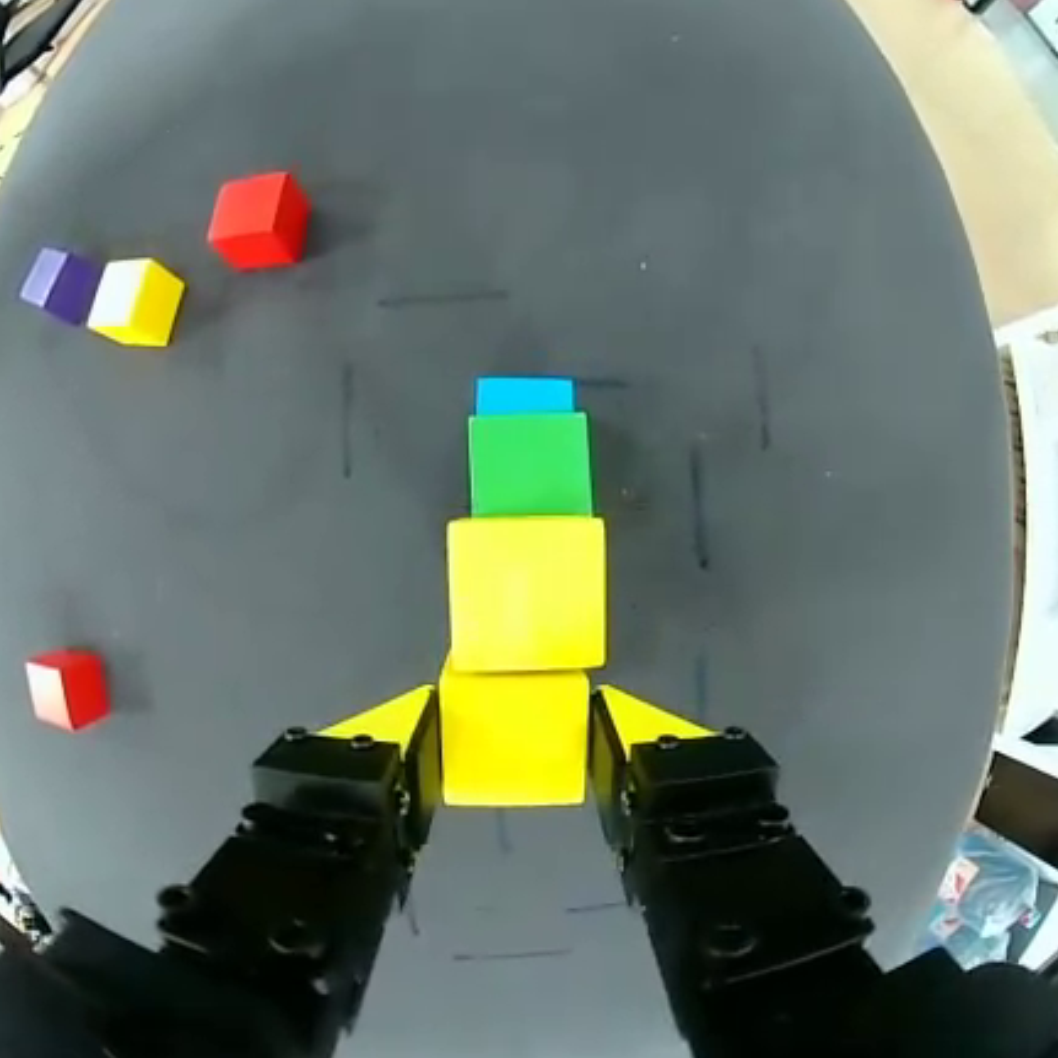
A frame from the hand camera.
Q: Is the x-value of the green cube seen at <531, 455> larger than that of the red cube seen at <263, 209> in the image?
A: Yes
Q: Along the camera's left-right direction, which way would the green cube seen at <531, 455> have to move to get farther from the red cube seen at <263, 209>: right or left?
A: Right
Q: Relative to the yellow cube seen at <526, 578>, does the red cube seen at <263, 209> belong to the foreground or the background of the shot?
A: The background
